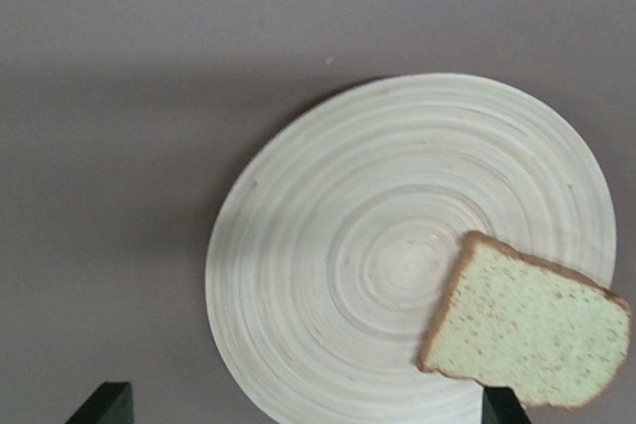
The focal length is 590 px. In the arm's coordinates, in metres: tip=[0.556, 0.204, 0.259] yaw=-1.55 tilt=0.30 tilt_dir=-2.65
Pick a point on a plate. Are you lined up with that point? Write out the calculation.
Plate: pixel (373, 277)
Going straight down, the gripper lands at: (280, 154)
Gap right in the picture ≈ 0.064 m
Gap up in the picture ≈ -0.110 m
Picture right, in the arm's axes = (cos(yaw), sin(yaw)) = (cos(-1.55), sin(-1.55)) = (0.021, -1.000)
Picture up, in the arm's axes = (-sin(yaw), cos(yaw)) = (1.000, 0.021)
Move = gap right × picture right + gap up × picture up = 0.064 × (0.021, -1.000) + (-0.110) × (1.000, 0.021) = (-0.109, -0.066) m
Goal = tip + move = (0.556, 0.204) + (-0.109, -0.066) = (0.447, 0.138) m
Distance to move = √((-0.109)² + (-0.066)²) = 0.127 m
Lined up (within 0.02 m)? 0.127 ≥ 0.02, so no
